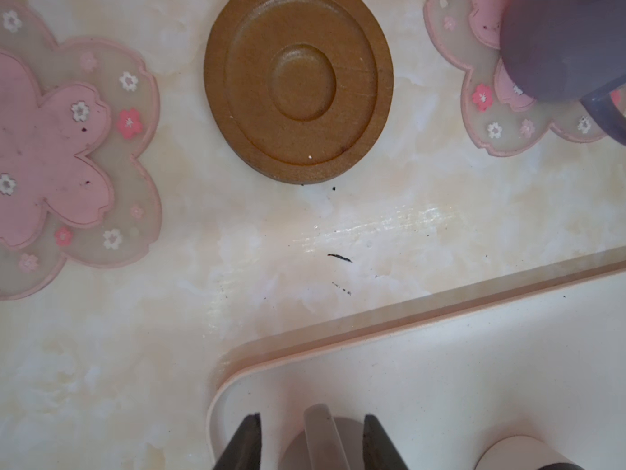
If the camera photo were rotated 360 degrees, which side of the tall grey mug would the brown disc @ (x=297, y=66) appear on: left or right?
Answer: Left.
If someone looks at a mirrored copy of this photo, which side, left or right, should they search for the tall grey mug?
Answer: Left.
